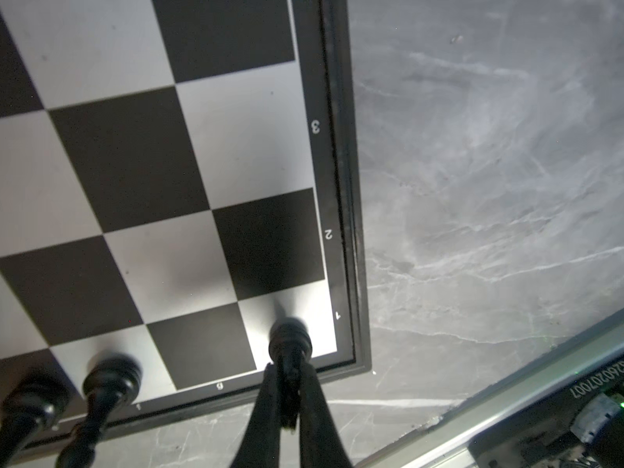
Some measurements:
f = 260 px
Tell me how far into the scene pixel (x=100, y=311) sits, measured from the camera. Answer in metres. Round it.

I'd say 0.09m.

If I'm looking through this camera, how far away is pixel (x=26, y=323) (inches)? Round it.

I'd say 3in.

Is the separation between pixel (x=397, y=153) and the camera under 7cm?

no

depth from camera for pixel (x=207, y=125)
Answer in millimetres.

That's 76mm.

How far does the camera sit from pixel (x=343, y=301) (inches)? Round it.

That's 4in.

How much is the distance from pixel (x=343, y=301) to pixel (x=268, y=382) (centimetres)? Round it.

Around 4cm, point to point.

